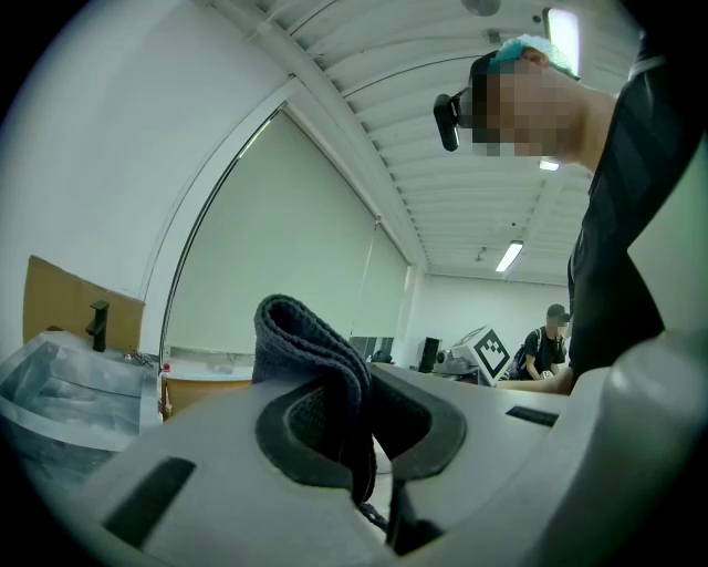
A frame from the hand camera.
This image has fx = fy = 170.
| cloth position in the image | (x=315, y=366) |
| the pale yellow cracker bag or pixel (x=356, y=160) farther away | Can't see any pale yellow cracker bag |
